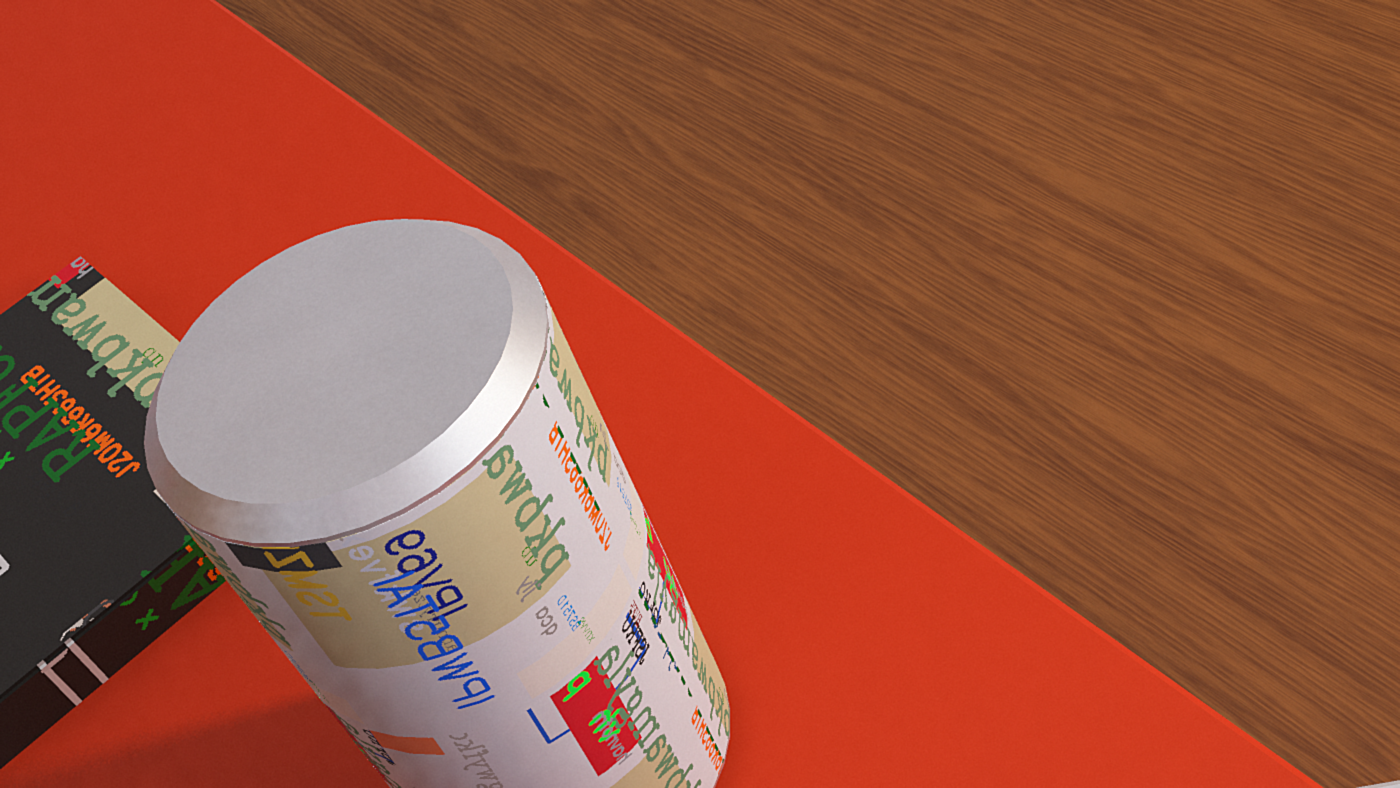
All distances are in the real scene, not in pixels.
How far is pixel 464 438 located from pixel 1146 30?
4.115ft

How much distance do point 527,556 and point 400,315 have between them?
0.04 meters

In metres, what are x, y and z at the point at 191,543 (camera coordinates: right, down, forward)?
(-0.117, 0.034, 0.398)

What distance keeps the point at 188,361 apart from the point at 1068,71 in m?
1.21

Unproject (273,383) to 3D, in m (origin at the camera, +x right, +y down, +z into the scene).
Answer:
(-0.065, -0.002, 0.264)

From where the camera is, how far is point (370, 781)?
36.1 centimetres

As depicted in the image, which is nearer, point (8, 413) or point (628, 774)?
point (628, 774)

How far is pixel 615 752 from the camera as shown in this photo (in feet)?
0.99

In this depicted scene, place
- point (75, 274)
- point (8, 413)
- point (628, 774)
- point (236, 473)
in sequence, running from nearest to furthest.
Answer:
point (236, 473) → point (628, 774) → point (8, 413) → point (75, 274)

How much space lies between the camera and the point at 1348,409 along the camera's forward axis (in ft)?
3.63

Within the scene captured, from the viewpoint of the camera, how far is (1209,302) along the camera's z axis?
1195 mm

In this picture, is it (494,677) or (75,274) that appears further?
(75,274)

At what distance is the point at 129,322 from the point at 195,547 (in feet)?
0.28

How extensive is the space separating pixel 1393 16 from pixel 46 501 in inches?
46.89

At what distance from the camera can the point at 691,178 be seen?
4.679 feet

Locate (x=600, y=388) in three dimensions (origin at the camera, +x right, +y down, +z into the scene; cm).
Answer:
(-2.4, -0.1, 41.9)

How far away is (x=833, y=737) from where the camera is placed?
339 millimetres

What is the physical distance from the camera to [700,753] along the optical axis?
0.33 metres

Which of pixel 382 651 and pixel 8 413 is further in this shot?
pixel 8 413

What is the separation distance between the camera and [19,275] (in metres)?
0.51

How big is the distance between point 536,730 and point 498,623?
29 mm

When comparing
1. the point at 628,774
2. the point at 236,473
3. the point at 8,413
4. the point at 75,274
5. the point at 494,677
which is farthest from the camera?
the point at 75,274

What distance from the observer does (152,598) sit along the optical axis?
397 millimetres
